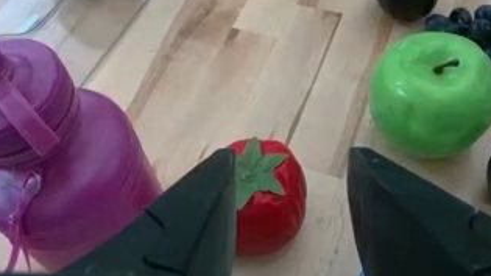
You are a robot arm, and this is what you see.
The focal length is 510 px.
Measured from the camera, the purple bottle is 176 mm away.
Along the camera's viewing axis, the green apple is 296 mm out.
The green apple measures 80 mm across.
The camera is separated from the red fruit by 273 mm.
